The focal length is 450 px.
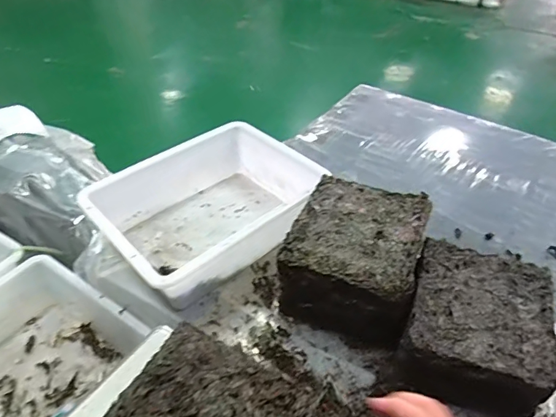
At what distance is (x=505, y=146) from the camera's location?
3.905 feet

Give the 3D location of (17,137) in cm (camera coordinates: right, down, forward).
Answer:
(-64.1, -17.4, 110.6)

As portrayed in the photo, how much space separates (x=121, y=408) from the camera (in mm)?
466

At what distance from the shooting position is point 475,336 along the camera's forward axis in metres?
0.573

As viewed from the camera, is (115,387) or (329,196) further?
(329,196)

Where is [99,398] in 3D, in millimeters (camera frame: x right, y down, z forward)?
(-195, 208, 493)

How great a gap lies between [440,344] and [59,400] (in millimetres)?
606

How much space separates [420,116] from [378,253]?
85.5 centimetres

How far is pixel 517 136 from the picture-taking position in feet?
4.026

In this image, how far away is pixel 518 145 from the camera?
1.195 m

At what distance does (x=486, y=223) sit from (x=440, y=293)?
0.438m

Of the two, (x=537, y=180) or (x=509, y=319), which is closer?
(x=509, y=319)

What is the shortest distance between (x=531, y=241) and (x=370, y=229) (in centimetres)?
50.0

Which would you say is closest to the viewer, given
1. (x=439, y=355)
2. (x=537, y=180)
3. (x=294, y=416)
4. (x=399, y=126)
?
(x=294, y=416)

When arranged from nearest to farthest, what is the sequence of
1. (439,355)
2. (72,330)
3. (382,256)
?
1. (439,355)
2. (382,256)
3. (72,330)

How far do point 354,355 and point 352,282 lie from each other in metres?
0.138

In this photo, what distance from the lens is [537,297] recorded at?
61.1 cm

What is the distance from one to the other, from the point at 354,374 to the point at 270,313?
0.156m

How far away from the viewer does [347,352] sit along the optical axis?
2.154 feet

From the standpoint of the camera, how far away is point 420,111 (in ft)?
4.456

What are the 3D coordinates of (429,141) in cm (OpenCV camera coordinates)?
(41.6, -18.2, 123.1)

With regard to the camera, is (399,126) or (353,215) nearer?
(353,215)

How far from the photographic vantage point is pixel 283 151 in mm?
841
